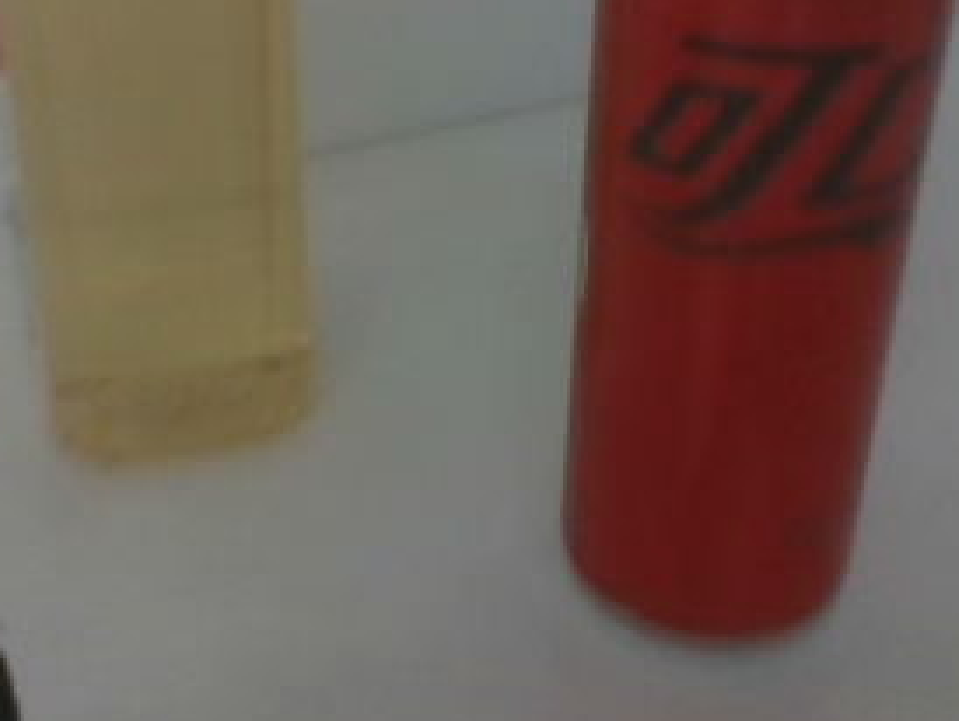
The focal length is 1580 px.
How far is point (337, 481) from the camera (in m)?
0.356
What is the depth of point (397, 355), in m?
0.404
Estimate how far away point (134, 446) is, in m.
0.355
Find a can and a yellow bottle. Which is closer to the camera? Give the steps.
Can: at (764, 197), depth ≈ 24.9 cm
Yellow bottle: at (141, 92), depth ≈ 30.3 cm
Depths: 24.9 < 30.3
Closer to the camera: can
